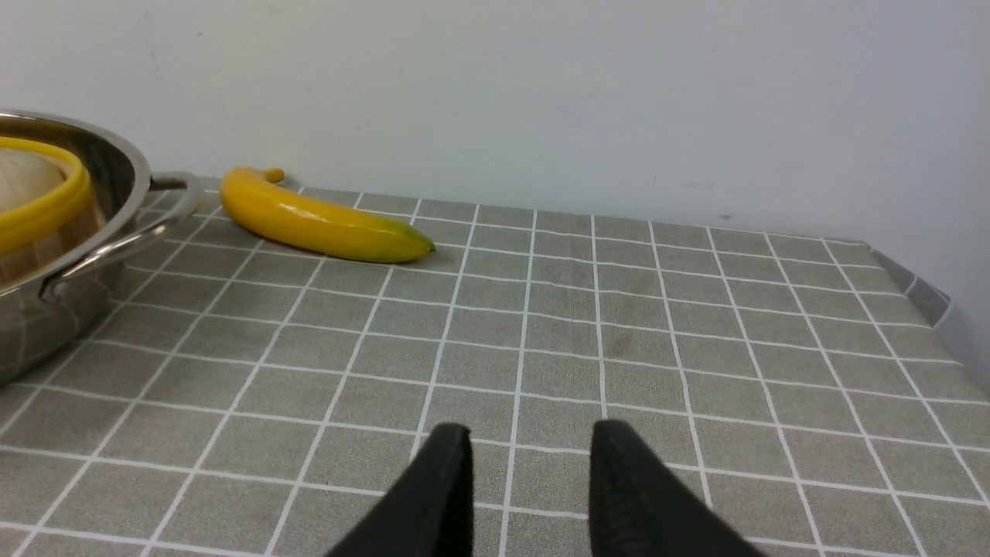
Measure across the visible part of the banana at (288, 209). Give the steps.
Physical size: about 15.5 cm
Endpoints: (222, 181), (406, 261)
Size in pixels = sqrt((406 - 222)^2 + (261 - 181)^2) = 201 px
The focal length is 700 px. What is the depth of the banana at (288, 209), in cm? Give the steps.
Depth = focal length * physical size / size in pixels = 700 * 15.5 / 201 = 54.0 cm
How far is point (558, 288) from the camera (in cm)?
49.1
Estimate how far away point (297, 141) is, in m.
0.585
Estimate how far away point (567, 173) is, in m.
0.586
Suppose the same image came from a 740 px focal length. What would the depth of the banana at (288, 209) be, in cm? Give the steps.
Depth = focal length * physical size / size in pixels = 740 * 15.5 / 201 = 57.1 cm
